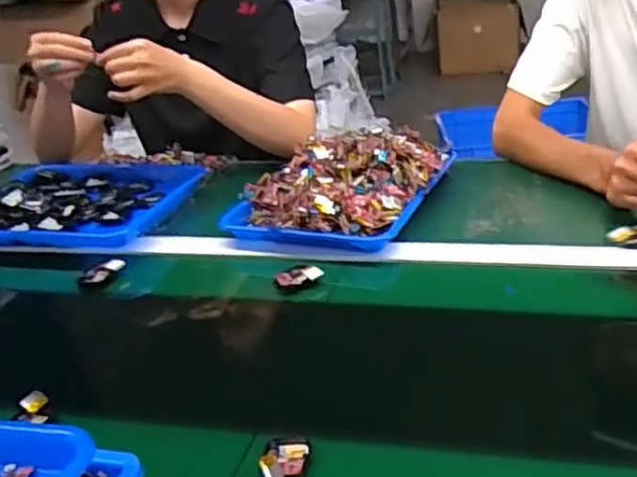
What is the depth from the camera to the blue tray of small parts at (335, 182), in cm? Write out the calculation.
Edges: (219, 224), (451, 157)
True size across the line of sight ≈ 33.8 cm
Size in pixels = √((451 − 219)² + (224 − 157)²) = 241 px
Focal length ≈ 650 px
Depth = focal length × true size ÷ size in pixels = 650 × 33.8 ÷ 241 = 91.2 cm
